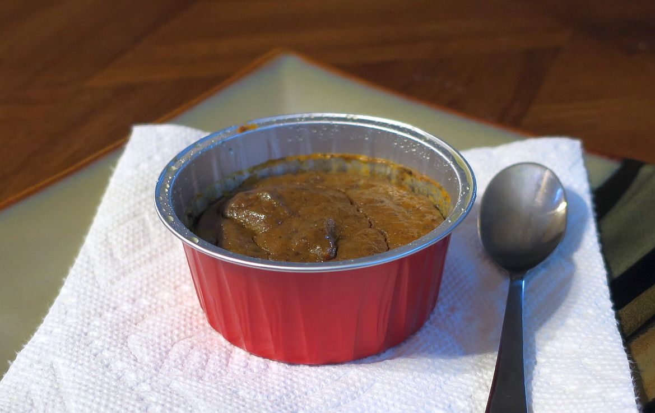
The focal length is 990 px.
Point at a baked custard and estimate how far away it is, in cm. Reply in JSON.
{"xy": [321, 215], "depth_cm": 26.4}
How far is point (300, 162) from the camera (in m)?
0.30
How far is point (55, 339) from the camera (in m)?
0.25
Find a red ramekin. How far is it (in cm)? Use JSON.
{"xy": [328, 286], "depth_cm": 23.7}
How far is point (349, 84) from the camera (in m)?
0.37
